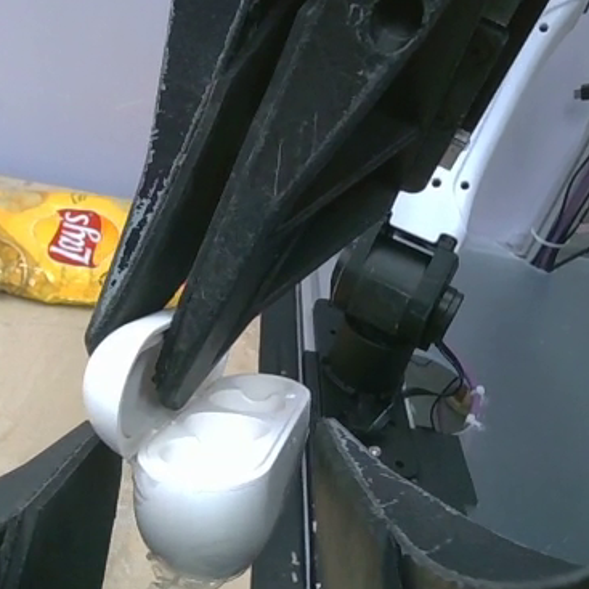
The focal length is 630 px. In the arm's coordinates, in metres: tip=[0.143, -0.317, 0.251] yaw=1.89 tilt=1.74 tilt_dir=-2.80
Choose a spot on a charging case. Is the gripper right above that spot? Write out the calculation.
Charging case: pixel (212, 461)
Where the gripper would land: (214, 432)
Offset right in the picture ≈ -0.002 m
Offset up in the picture ≈ -0.030 m
Picture right, in the arm's axes = (cos(yaw), sin(yaw)) = (cos(1.89), sin(1.89)) = (-0.314, 0.949)
Picture up, in the arm's axes = (-sin(yaw), cos(yaw)) = (-0.949, -0.314)
Move = offset right × picture right + offset up × picture up = -0.002 × (-0.314, 0.949) + (-0.030) × (-0.949, -0.314) = (0.029, 0.008) m
New position = tip + move = (0.143, -0.317) + (0.029, 0.008) = (0.172, -0.309) m
Distance to move = √(0.029² + 0.008²) = 0.030 m
Lined up (within 0.02 m)? 0.030 ≥ 0.02, so no
